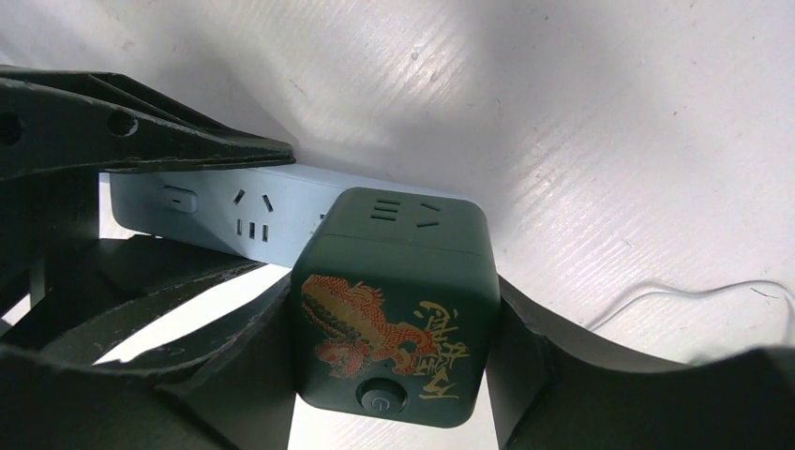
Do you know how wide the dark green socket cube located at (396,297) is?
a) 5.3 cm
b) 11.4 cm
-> a)
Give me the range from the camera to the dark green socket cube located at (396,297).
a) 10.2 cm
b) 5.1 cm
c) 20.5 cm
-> a)
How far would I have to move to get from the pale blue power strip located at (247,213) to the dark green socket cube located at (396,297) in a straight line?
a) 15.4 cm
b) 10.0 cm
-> b)
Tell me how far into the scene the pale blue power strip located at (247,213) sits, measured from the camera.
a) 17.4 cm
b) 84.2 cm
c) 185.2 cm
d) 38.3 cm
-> a)
